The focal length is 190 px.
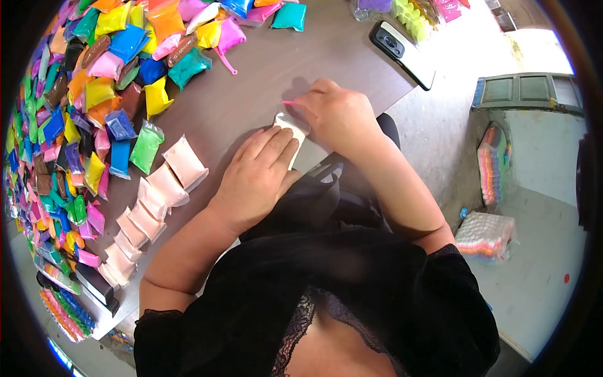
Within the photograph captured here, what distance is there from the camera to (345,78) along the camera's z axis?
0.942 feet

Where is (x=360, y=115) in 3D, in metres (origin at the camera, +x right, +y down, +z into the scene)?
(0.072, -0.079, 0.210)

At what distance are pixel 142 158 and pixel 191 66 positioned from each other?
0.162m

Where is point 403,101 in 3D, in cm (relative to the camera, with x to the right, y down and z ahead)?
(68.2, -52.6, 105.0)

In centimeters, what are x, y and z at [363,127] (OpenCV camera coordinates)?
(7.6, -6.5, 21.3)

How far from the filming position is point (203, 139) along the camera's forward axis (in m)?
0.259

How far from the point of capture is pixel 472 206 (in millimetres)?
1442

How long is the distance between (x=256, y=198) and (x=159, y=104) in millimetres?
205

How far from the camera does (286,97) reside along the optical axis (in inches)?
10.79

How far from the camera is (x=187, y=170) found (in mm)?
252

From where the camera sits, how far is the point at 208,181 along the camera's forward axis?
0.899 ft

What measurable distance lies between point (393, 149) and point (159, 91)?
1.124ft

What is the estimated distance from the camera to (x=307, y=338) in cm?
14.2

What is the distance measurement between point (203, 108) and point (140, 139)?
117 mm

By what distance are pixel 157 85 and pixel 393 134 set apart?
550 millimetres

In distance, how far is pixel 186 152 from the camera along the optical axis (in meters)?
0.246

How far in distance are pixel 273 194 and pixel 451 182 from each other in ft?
5.430

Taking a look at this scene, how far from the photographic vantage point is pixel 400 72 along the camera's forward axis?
302 millimetres
